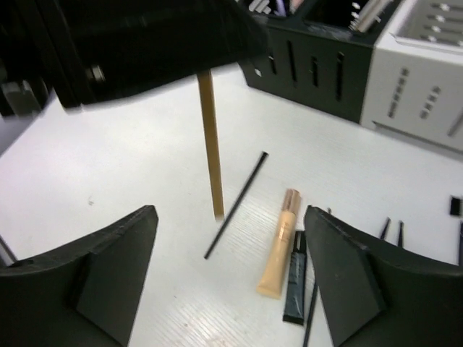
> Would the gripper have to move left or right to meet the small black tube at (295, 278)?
Right.
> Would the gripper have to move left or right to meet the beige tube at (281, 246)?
Right.
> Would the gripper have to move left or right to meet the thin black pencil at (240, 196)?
Right.
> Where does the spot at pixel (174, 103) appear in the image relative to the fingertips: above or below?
Above.
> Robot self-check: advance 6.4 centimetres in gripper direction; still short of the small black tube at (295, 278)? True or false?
False.
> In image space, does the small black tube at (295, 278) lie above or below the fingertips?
Below.
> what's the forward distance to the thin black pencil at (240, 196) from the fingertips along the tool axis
0.141 metres.
